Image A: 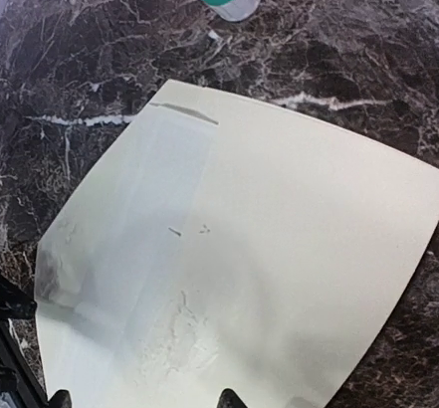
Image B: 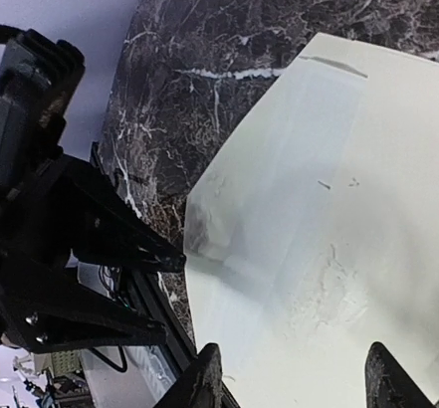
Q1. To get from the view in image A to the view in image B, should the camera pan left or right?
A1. Left.

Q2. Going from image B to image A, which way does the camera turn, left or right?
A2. Right.

